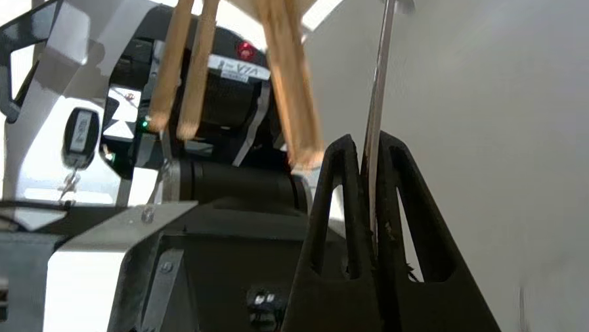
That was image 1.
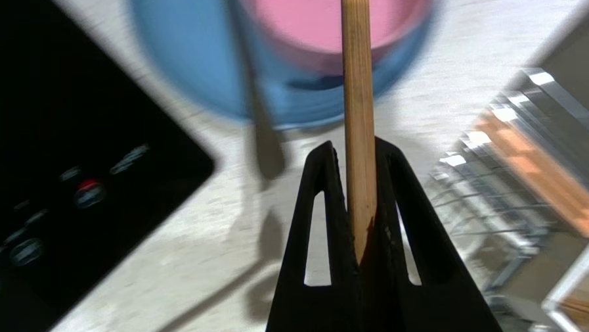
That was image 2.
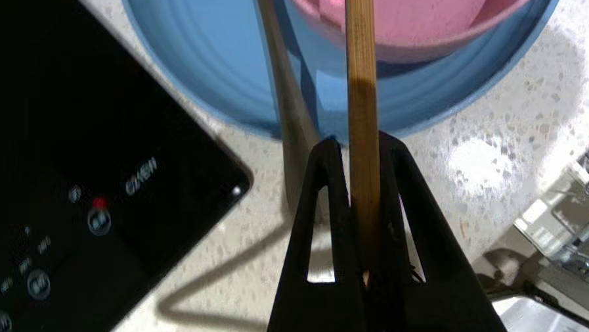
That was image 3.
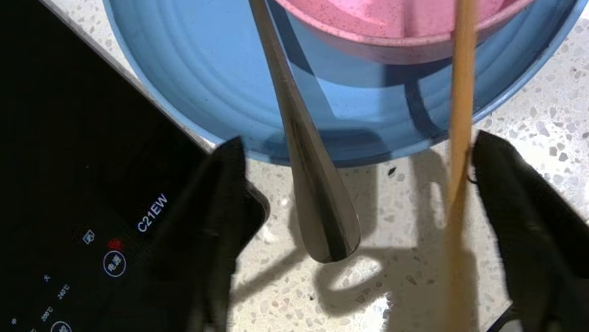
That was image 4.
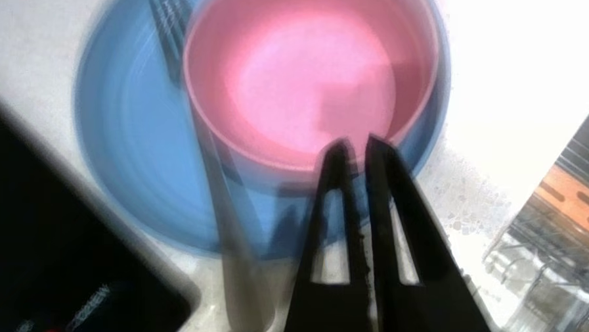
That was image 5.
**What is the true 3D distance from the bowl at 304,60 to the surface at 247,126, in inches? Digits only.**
2.0

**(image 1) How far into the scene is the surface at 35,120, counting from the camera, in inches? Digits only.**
26.7

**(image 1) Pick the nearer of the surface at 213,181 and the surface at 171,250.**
surface at 171,250

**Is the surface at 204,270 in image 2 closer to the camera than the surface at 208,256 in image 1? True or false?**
true

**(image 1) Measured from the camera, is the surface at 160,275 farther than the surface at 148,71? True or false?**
false

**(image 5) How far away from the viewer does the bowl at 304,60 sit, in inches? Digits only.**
9.7

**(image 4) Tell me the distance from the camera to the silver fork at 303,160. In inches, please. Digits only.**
6.1

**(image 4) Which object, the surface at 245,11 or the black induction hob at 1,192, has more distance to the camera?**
black induction hob at 1,192

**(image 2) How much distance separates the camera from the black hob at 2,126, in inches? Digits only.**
11.3

